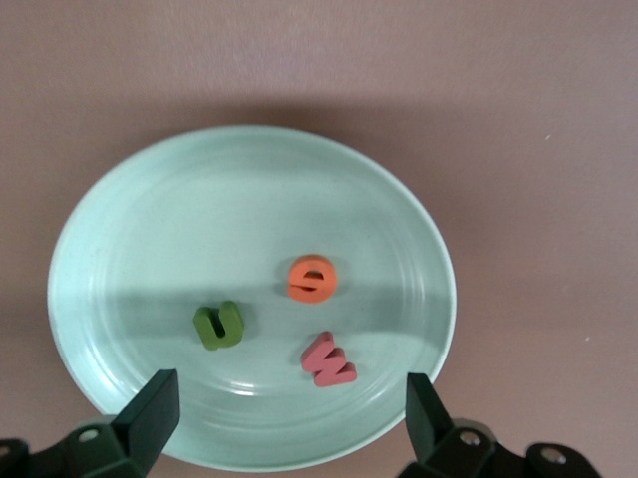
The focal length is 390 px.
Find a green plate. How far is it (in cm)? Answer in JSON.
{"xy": [198, 218], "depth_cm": 19.2}
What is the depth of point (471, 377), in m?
0.25
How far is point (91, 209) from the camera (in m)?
0.17
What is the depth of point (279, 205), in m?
0.19
